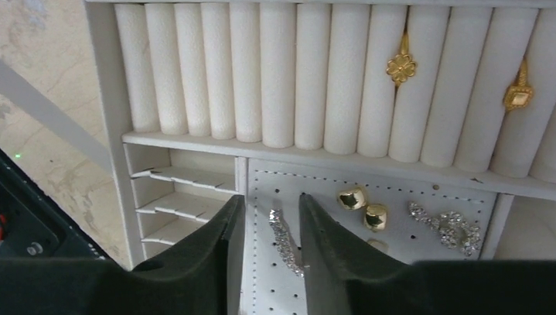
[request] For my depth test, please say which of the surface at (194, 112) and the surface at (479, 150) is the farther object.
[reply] The surface at (194, 112)
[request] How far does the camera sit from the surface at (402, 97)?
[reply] 13.0 cm
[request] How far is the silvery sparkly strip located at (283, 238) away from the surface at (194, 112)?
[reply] 7.3 cm
